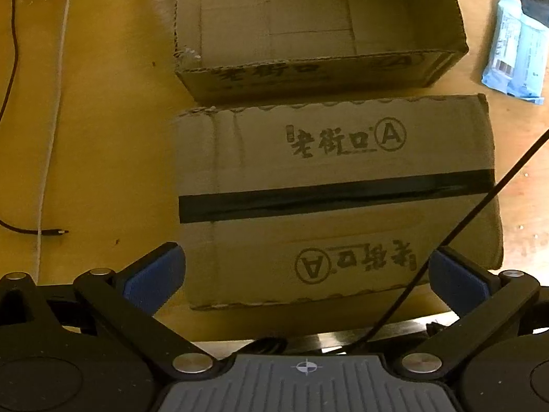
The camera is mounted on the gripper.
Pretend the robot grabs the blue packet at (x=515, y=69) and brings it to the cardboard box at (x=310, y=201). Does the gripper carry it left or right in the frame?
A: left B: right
A

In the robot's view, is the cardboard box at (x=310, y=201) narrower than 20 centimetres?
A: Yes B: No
A

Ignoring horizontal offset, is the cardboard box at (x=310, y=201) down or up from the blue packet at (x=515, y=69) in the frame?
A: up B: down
B

